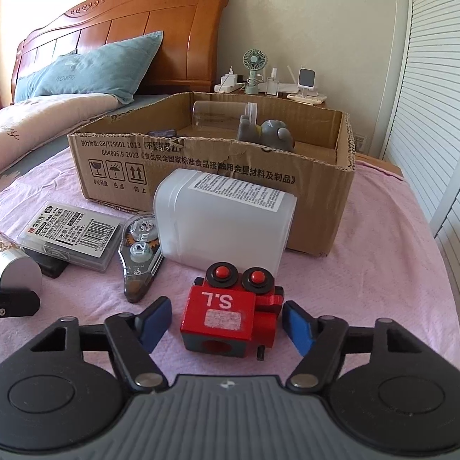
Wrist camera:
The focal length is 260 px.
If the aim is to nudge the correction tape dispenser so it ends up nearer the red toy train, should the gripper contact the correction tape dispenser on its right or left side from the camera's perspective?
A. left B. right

A.

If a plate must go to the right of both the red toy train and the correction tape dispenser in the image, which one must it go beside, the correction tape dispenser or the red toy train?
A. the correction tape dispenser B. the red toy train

B.

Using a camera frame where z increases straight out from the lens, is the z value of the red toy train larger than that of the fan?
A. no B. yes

A.

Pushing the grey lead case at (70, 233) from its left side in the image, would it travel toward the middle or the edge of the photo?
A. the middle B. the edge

A.

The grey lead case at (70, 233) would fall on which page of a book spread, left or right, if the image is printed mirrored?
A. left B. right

B.

